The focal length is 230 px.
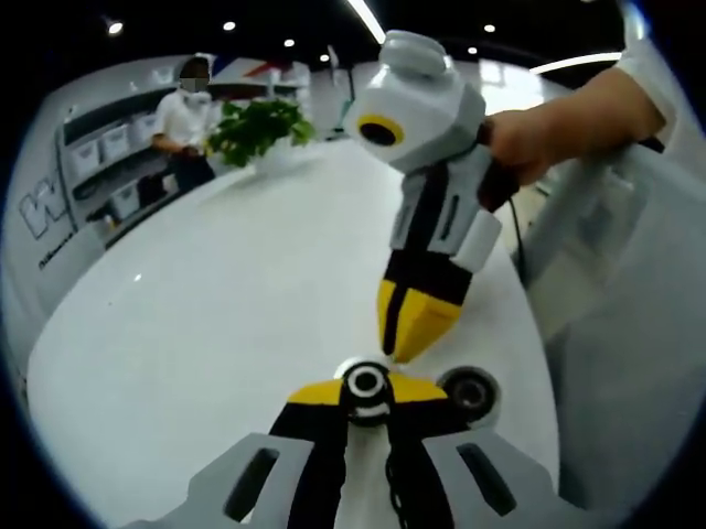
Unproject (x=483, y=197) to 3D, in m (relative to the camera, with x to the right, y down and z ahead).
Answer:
(0.065, -0.039, 0.107)

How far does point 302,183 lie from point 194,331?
0.48 meters

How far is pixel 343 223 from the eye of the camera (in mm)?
336

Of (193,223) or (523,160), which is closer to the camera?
(523,160)

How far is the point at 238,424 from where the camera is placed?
0.379 ft

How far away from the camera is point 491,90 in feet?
10.15

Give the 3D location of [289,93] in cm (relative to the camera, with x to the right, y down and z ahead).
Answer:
(-121.4, -303.6, 299.7)

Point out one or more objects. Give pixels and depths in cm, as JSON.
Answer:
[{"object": "wheel", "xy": [367, 382], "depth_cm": 12.6}]

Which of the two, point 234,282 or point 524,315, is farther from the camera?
point 234,282

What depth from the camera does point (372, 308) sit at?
0.20 meters

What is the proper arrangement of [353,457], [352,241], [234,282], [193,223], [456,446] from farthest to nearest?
[193,223]
[352,241]
[234,282]
[353,457]
[456,446]

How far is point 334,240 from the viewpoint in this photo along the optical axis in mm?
296

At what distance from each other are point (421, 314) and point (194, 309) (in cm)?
23.7

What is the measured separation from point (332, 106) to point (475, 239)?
511.1 centimetres

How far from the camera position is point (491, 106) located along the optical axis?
10.792ft

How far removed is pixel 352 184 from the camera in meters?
0.50

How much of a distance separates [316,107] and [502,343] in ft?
17.30

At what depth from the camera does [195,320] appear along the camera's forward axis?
19.7cm
